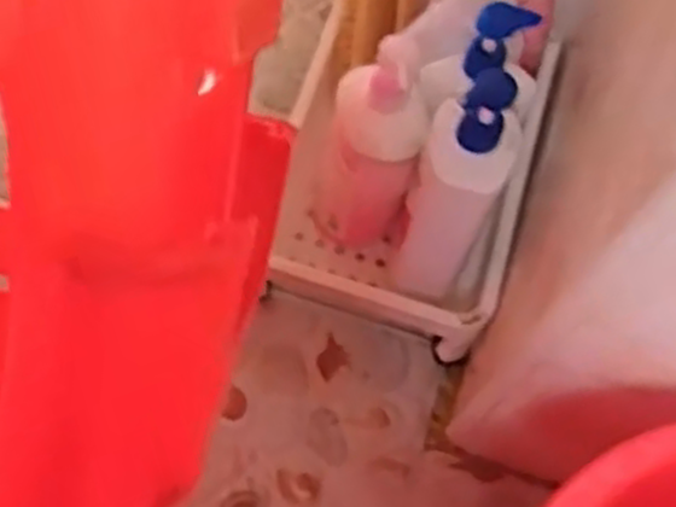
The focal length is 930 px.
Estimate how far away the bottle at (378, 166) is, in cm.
85.7
